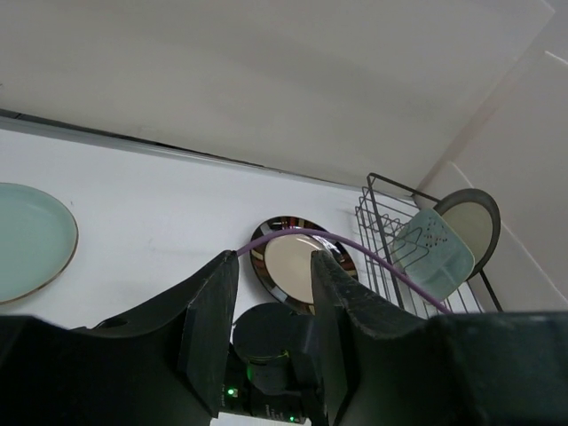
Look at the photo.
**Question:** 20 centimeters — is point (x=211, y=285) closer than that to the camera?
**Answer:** yes

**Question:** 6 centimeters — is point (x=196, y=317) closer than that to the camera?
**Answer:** no

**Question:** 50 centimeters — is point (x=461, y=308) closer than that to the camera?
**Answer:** no

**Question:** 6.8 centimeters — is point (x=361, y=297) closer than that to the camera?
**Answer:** no

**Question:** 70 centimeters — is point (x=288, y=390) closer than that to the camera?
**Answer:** yes

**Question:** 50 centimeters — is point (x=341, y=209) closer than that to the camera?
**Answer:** no

